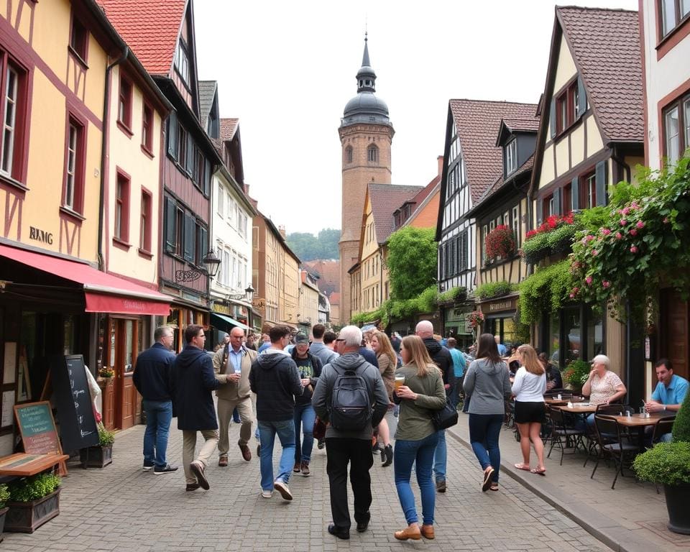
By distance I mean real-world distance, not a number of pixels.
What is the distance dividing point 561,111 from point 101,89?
37.1 ft

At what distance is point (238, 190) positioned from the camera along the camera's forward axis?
107 ft

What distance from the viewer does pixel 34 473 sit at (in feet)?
21.6

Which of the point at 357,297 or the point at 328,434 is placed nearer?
the point at 328,434

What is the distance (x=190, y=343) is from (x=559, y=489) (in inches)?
186

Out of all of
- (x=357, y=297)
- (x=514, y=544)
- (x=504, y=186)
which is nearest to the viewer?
(x=514, y=544)

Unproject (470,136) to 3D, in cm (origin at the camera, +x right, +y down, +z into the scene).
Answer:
(516, -575, 2933)

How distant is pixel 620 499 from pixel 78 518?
5.70 metres

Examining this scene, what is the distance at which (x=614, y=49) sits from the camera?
687 inches

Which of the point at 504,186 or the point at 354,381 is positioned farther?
the point at 504,186

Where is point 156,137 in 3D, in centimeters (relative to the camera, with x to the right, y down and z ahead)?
(-473, -347, 1786)

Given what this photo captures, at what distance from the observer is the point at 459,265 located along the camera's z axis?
96.7 ft

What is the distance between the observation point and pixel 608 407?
31.1 feet

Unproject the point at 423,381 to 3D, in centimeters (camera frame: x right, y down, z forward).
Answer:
(73, 98, 664)

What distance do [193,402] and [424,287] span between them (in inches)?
1298

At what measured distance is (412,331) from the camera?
1652 inches

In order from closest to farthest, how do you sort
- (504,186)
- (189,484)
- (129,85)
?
1. (189,484)
2. (129,85)
3. (504,186)

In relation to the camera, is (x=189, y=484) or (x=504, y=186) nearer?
(x=189, y=484)

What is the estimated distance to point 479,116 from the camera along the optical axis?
30.3 m

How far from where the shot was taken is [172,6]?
20.9 metres

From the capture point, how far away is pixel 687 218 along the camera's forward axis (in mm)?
7750

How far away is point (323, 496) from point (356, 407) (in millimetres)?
2298

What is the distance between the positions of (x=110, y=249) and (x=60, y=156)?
3091 mm
